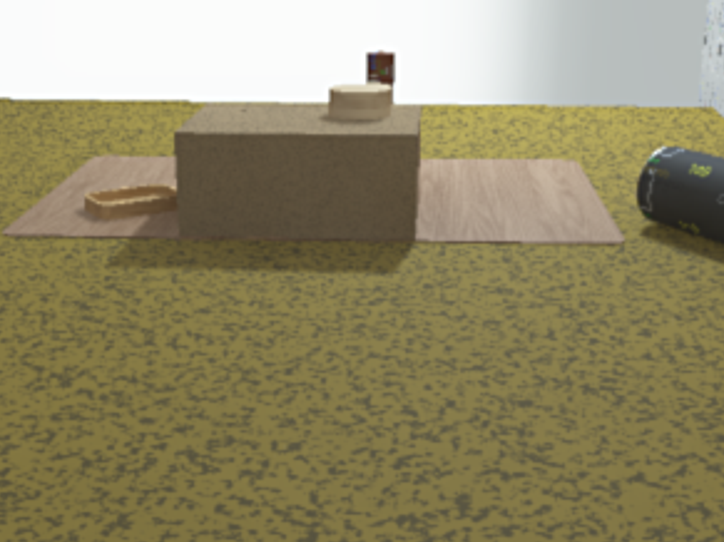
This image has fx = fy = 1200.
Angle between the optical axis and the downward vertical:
73°
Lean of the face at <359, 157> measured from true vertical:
0°
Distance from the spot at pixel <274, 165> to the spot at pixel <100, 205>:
0.141 m
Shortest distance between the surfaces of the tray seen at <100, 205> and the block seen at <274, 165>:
0.011 m
